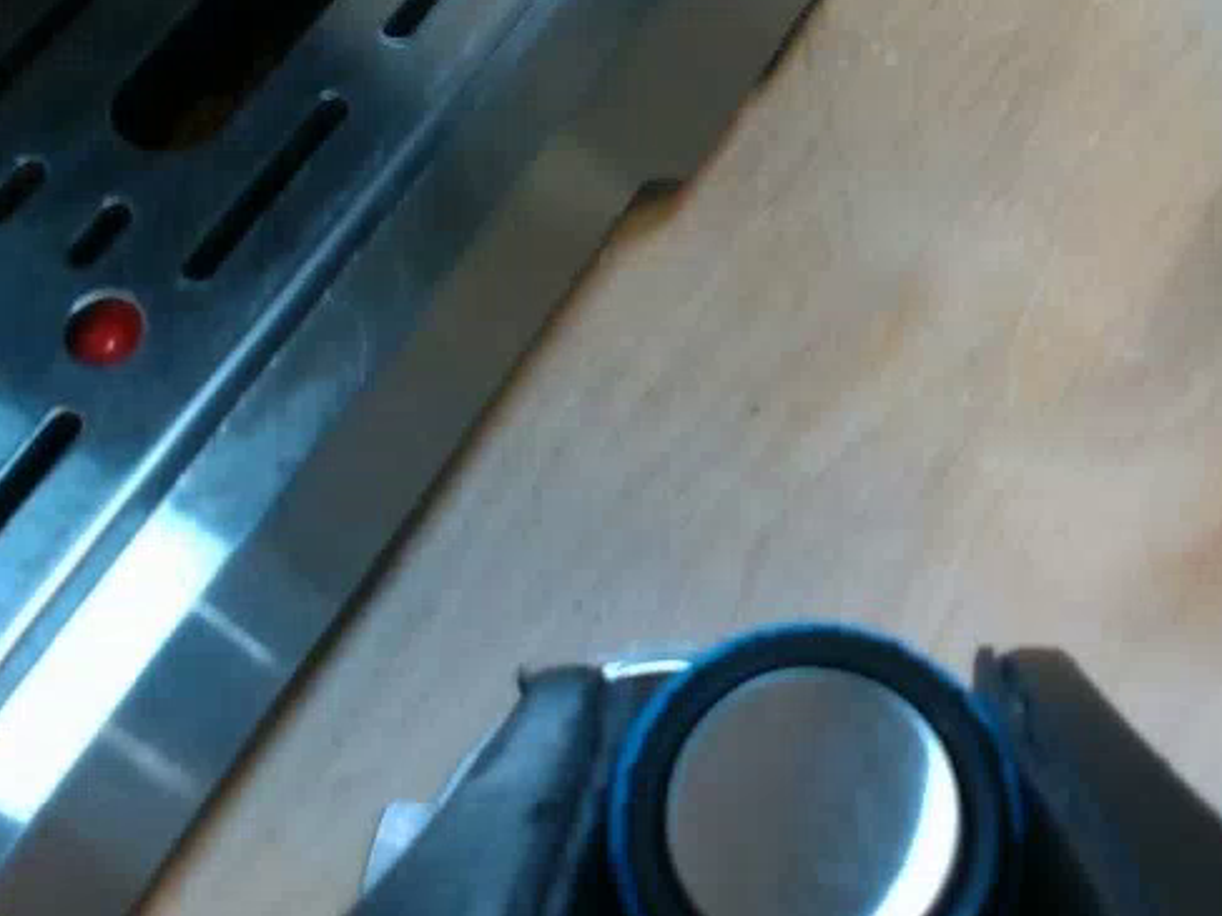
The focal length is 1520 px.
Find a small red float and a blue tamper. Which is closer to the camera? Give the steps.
Small red float: pixel (104, 332), depth ≈ 21.2 cm
Blue tamper: pixel (814, 791), depth ≈ 9.0 cm
Comparison: 9.0 < 21.2
Closer: blue tamper
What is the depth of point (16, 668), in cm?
19.0
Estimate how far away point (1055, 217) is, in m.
0.288
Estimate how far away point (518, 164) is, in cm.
23.2
